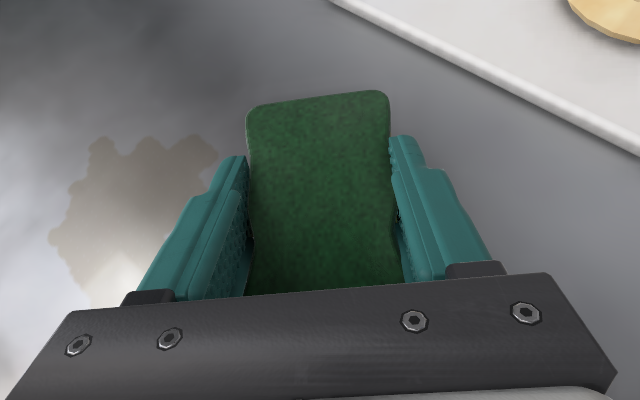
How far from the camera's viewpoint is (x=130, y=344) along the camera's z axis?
0.211 ft

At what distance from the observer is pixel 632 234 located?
17.6 cm

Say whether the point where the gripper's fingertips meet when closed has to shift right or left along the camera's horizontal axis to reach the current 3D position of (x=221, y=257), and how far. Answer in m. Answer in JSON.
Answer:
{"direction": "left", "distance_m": 0.031}

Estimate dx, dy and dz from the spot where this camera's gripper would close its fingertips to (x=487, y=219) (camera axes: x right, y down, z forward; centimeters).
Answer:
(8.9, 2.1, 3.6)

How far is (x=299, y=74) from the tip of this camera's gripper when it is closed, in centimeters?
11.7

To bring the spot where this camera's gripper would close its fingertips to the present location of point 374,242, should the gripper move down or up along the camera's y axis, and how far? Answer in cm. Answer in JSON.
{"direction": "down", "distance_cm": 2.6}

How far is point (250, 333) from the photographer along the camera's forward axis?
6.2 cm

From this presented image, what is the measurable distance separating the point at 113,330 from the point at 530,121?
0.733 ft

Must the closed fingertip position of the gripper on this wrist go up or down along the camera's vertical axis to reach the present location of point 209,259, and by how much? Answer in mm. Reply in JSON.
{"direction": "down", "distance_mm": 27}

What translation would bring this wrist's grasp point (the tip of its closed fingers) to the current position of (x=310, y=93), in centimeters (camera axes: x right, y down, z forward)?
(-0.6, -5.9, 8.2)

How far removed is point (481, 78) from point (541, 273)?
0.624 feet

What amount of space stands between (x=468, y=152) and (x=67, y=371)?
7.89 inches

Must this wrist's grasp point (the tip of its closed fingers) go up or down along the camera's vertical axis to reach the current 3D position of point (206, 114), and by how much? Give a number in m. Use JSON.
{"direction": "up", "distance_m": 0.047}

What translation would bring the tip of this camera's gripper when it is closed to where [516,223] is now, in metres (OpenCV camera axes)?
(0.102, 0.023, 0.033)

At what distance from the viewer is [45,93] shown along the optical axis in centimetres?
26.9

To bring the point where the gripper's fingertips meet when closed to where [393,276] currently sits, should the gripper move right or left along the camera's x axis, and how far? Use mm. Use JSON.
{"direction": "right", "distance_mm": 24}

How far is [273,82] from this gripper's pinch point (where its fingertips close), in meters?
0.118

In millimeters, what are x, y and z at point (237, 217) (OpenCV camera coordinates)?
(-30, 6, 129)

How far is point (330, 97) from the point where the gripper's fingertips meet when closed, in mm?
35

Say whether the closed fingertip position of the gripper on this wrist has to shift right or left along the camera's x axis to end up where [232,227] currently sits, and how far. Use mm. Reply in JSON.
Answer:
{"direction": "left", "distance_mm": 31}
